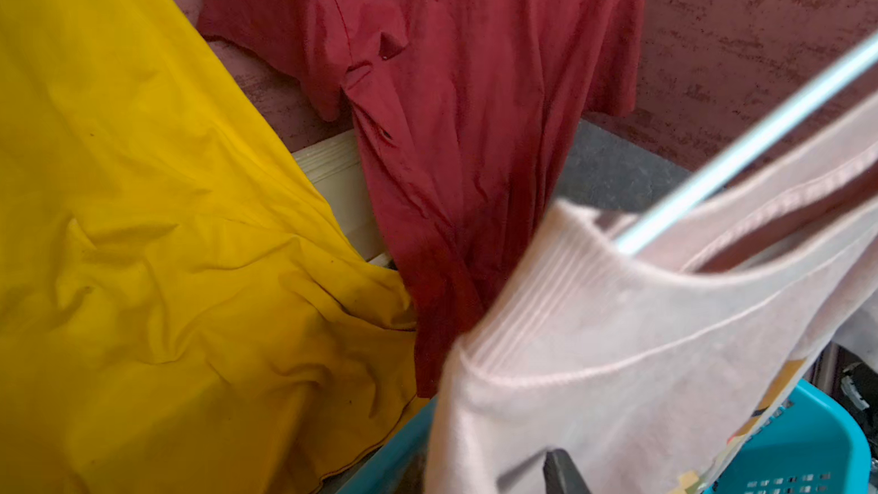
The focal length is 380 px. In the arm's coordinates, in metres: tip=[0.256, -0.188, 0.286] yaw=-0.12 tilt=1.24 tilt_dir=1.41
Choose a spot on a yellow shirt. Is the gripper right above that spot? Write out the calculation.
Yellow shirt: at (183, 341)
Going straight down, the gripper lands at: (489, 470)
Error right in the image ≈ -0.242 m
Error up in the image ≈ 0.148 m
Image right, in the arm's axes = (cos(yaw), sin(yaw)) = (cos(-0.12), sin(-0.12)) = (0.993, -0.120)
Image up, in the arm's axes = (-sin(yaw), cos(yaw)) = (0.120, 0.993)
Move = error right * image right + error up * image up = -0.242 * (0.993, -0.120) + 0.148 * (0.120, 0.993) = (-0.223, 0.176) m
New position = tip + move = (0.256, -0.188) + (-0.223, 0.176) = (0.033, -0.012) m
Distance to move = sqrt((-0.223)^2 + 0.176^2) = 0.284 m
Lined up (within 0.02 m)? 0.284 >= 0.02, so no
